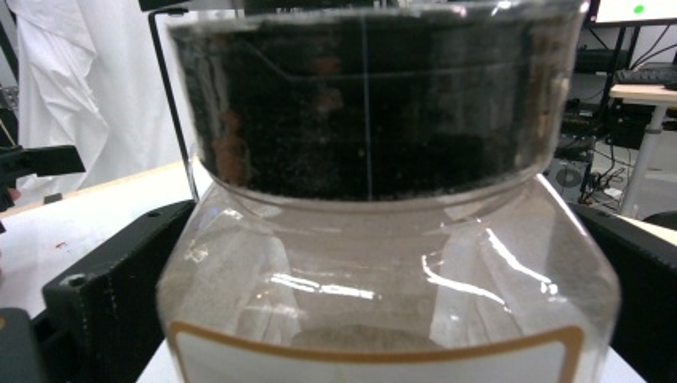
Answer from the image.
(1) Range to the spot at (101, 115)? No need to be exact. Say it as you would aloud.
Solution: One hundred forty-three centimetres.
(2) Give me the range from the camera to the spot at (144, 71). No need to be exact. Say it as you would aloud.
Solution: One hundred fifty-seven centimetres.
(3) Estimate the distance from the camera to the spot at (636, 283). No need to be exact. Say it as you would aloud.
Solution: Seven centimetres.
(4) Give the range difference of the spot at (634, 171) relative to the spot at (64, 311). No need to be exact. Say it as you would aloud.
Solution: One hundred twenty-four centimetres.
